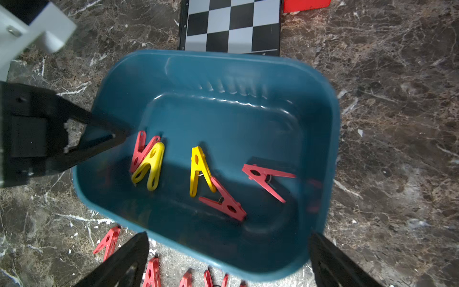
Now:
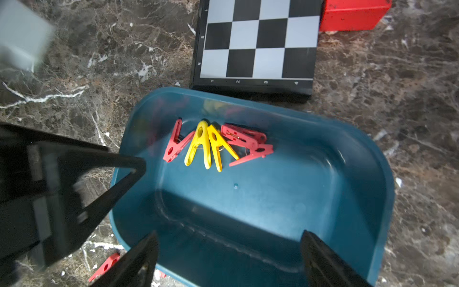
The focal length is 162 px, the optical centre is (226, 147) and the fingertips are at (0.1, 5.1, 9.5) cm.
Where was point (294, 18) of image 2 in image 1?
[259, 1]
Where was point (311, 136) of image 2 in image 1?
[270, 89]
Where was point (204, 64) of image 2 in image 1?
[186, 47]
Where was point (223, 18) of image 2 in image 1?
[201, 8]
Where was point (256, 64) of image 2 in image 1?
[230, 43]
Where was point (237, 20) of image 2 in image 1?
[213, 9]
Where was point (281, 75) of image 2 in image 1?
[251, 50]
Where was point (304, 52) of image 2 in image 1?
[269, 28]
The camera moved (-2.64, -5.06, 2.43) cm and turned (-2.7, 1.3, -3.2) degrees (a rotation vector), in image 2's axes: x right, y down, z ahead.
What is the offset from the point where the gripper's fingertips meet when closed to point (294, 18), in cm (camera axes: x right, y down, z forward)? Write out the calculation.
Same point in image 1: (259, 1)
Lens distortion: small
With the camera's turn undone = (259, 1) rotated by (2.7, -1.3, 3.2) degrees = (265, -11)
Parallax in x = 265 - 294 = -29 px
Pixels from centre = 265 - 226 = 39 px
Depth = (focal length * move right - pixels from centre * move ahead) / parallax = (162 * (-2.64) - 39 * 2.43) / (-29) = (-427.68 - 94.77) / (-29) = -522.45 / (-29) = 18.0 cm
Right of the camera ~ 7.5 cm
Down from the camera ~ -13.4 cm
Offset = (right, down, depth) - fingertips = (7.5, -13.4, 18.0) - (0.1, 5.1, 9.5) = (7.4, -18.5, 8.5) cm
Would closing now pinch that exact spot? no
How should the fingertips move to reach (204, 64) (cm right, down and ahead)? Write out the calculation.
Same point in image 1: (186, 47)
Lens distortion: small, but non-square pixels can throw off triangulation
Depth by eye ~ 20.0 cm
Right of the camera ~ -2.8 cm
Down from the camera ~ -9.6 cm
Offset = (right, down, depth) - fingertips = (-2.8, -9.6, 20.0) - (0.1, 5.1, 9.5) = (-2.9, -14.7, 10.5) cm
Would closing now pinch that exact spot? no
